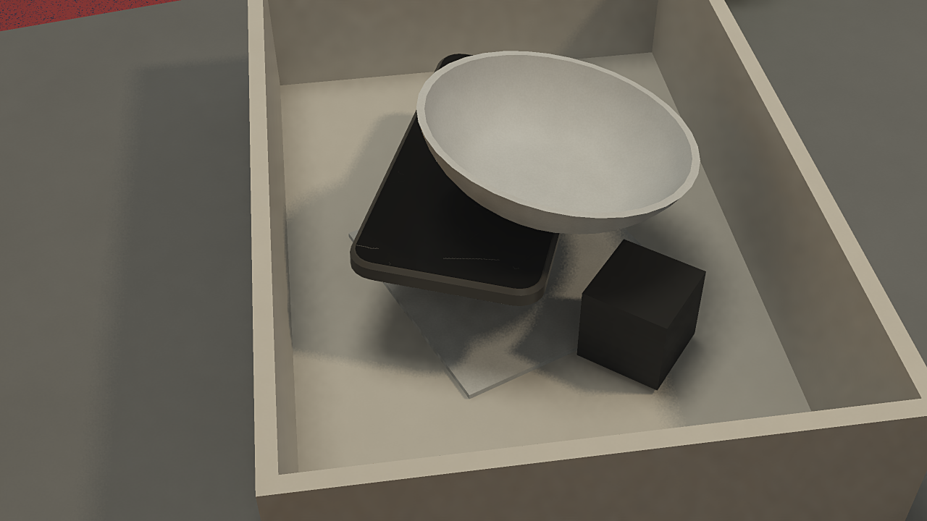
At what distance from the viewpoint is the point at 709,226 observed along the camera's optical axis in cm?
51.0

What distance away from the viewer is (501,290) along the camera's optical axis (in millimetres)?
420

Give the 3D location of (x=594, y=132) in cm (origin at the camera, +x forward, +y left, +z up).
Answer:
(48.1, -5.3, 5.2)

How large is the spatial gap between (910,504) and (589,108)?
0.20 meters

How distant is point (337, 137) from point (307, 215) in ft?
0.18

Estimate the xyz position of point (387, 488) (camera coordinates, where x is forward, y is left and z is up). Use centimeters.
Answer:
(33.2, 2.1, -6.3)

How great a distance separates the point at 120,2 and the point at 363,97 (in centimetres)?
157.9

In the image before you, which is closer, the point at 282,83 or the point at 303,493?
the point at 303,493

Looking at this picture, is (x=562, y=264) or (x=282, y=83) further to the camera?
(x=282, y=83)

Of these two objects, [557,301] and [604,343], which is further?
[557,301]

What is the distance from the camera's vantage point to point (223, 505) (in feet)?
1.36

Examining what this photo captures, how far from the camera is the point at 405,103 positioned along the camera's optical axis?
1.886 ft

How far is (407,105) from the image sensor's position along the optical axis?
57.4 cm

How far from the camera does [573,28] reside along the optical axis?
0.59 metres

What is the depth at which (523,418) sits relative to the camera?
43.6 cm

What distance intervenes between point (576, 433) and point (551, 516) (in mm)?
80

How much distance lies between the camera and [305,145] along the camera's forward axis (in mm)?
552

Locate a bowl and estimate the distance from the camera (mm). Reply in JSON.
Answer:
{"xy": [556, 141], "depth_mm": 479}
